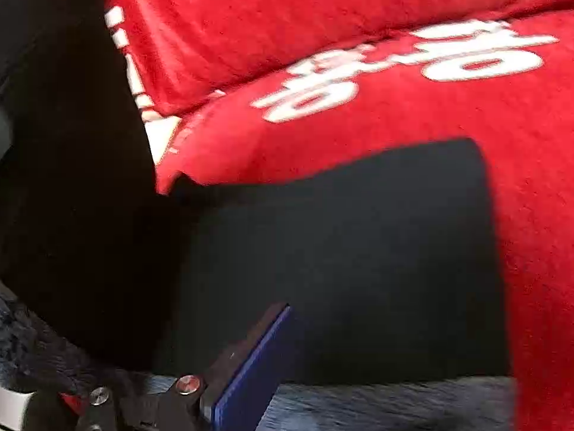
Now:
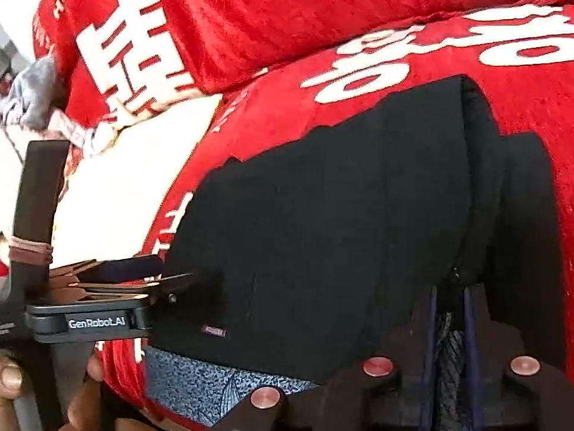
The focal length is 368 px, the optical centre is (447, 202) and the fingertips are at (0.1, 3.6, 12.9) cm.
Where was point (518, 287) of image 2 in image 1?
[456, 291]
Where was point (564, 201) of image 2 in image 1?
[504, 206]
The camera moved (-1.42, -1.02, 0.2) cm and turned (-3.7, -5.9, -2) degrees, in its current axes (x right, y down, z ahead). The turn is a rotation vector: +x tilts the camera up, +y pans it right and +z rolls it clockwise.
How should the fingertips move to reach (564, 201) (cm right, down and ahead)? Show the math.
Same point in image 1: (504, 206)
Lens distortion: too large to triangulate
Estimated depth ~ 22.9 cm
Right of the camera ~ 7.5 cm
Down from the camera ~ -0.1 cm
From the fingertips = (right, down, depth) - fingertips = (7.5, -0.1, 22.9) - (0.1, 3.6, 12.9) = (7.4, -3.7, 10.0) cm
Between the fingers? no
